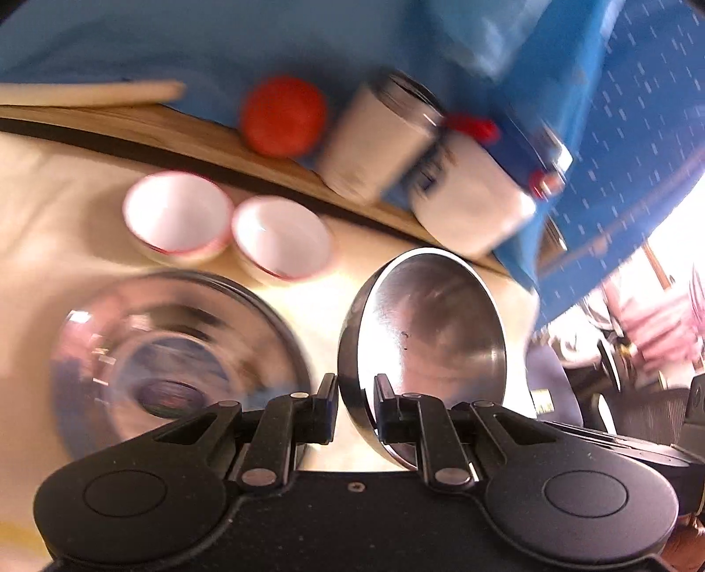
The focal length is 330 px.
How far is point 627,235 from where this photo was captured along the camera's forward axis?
1.249 feet

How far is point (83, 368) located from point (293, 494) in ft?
0.559

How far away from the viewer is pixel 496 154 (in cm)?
24.1

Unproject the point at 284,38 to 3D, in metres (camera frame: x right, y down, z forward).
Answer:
(-0.056, -0.208, 0.193)

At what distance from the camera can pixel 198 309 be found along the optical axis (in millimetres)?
205

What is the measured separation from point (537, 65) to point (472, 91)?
0.082 meters

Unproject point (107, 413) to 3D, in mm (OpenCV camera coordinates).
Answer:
(-147, 65, 147)

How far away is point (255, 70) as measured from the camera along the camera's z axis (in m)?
0.218

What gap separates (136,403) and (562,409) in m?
1.232

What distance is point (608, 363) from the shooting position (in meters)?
0.977

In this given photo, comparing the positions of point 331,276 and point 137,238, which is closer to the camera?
point 137,238

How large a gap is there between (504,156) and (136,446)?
29.6 cm

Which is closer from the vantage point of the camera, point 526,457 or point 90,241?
point 526,457

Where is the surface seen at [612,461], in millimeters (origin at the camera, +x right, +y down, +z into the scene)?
(59, 36, 52)

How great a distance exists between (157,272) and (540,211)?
0.331 meters

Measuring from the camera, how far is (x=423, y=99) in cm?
22.2

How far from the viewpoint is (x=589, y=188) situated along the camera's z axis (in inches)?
14.50

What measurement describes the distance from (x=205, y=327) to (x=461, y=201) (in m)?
0.230

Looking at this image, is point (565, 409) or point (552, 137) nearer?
point (552, 137)

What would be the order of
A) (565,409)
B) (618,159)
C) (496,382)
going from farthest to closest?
(565,409) > (618,159) > (496,382)

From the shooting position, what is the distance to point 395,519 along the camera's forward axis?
49 millimetres

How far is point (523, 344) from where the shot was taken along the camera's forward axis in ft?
1.315

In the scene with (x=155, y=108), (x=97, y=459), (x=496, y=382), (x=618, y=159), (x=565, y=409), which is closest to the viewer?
(x=97, y=459)
